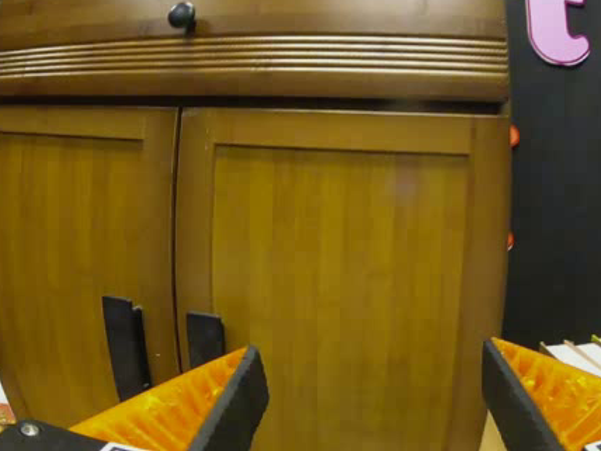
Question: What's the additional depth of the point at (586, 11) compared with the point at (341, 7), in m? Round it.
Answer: about 0.47 metres

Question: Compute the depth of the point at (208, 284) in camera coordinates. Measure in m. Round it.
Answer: about 0.41 metres

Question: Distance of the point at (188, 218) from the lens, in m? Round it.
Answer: about 0.41 metres

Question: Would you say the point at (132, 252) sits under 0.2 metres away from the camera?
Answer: no

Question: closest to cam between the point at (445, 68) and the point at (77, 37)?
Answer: the point at (445, 68)

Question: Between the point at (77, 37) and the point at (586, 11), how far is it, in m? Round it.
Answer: about 1.11 metres

